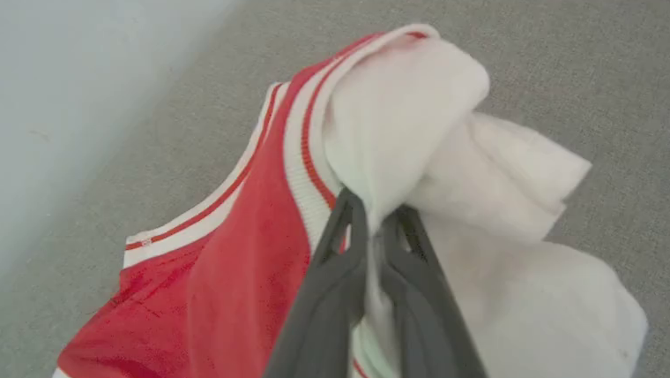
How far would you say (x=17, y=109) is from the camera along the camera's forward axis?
13.59 inches

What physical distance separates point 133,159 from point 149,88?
10.2cm

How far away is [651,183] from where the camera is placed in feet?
0.89

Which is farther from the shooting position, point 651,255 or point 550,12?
point 550,12

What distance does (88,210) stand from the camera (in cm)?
35.2

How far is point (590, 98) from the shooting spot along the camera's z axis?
296mm

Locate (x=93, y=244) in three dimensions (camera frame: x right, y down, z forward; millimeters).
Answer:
(-171, 38, 337)

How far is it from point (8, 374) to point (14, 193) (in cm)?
15.1

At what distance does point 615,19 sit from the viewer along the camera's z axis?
316 mm

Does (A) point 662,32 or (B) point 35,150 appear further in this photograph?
(B) point 35,150

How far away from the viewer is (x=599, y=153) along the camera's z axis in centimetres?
28.1

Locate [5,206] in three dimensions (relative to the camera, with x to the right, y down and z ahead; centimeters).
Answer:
(-27.3, 1.3, 39.3)

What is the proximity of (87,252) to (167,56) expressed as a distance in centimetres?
19.2

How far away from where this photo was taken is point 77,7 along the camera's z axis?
328mm

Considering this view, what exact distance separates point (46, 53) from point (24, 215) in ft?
0.51

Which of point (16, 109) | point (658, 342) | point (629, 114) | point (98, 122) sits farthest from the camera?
point (98, 122)

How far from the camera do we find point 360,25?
0.36 metres

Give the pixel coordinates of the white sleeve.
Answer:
[446,127]
